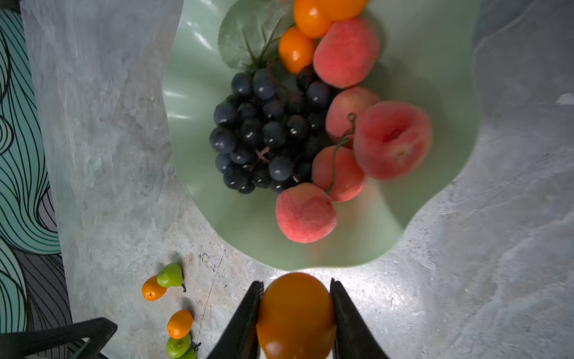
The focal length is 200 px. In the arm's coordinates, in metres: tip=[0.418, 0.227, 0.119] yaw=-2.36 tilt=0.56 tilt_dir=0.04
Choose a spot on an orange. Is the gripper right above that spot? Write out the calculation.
Orange: pixel (294, 314)
Spot straight below the gripper: (292, 292)
Error right in the image: about 0.009 m
Error up in the image: about 0.005 m (measured parallel to the ground, though from here the point appears below the landing spot)
Image right, in the arm's axes = (cos(yaw), sin(yaw)) = (cos(-2.36), sin(-2.36)) = (-0.710, -0.704)
Image up, in the arm's axes = (-sin(yaw), cos(yaw)) = (0.704, -0.710)
Move = error right * image right + error up * image up = 0.009 * (-0.710, -0.704) + 0.005 * (0.704, -0.710) = (-0.003, -0.010) m
Target = tip + move = (0.418, 0.227) + (-0.003, -0.010) = (0.415, 0.217) m
Distance to move = sqrt((-0.003)^2 + (-0.010)^2) = 0.010 m
Lined up (within 0.02 m)? 0.010 < 0.02, so yes
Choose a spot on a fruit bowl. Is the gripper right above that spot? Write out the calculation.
Fruit bowl: pixel (192, 93)
Spot straight below the gripper: (292, 292)
Error right in the image: about -0.123 m
Error up in the image: about 0.111 m
Image right, in the arm's axes = (cos(yaw), sin(yaw)) = (cos(-2.36), sin(-2.36)) = (-0.710, -0.704)
Image up, in the arm's axes = (-sin(yaw), cos(yaw)) = (0.704, -0.710)
Move = error right * image right + error up * image up = -0.123 * (-0.710, -0.704) + 0.111 * (0.704, -0.710) = (0.165, 0.008) m
Target = tip + move = (0.418, 0.227) + (0.165, 0.008) = (0.583, 0.235) m
Distance to move = sqrt(0.165^2 + 0.008^2) = 0.165 m
Lined up (within 0.02 m)? 0.165 >= 0.02, so no
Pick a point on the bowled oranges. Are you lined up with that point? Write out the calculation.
Bowled oranges: pixel (297, 49)
Spot straight below the gripper: (292, 292)
Error right in the image: about -0.030 m (measured parallel to the ground, though from here the point appears right of the landing spot)
Error up in the image: about 0.137 m
Image right, in the arm's axes = (cos(yaw), sin(yaw)) = (cos(-2.36), sin(-2.36)) = (-0.710, -0.704)
Image up, in the arm's axes = (-sin(yaw), cos(yaw)) = (0.704, -0.710)
Move = error right * image right + error up * image up = -0.030 * (-0.710, -0.704) + 0.137 * (0.704, -0.710) = (0.118, -0.076) m
Target = tip + move = (0.418, 0.227) + (0.118, -0.076) = (0.536, 0.151) m
Distance to move = sqrt(0.118^2 + (-0.076)^2) = 0.140 m
Lined up (within 0.02 m)? 0.140 >= 0.02, so no
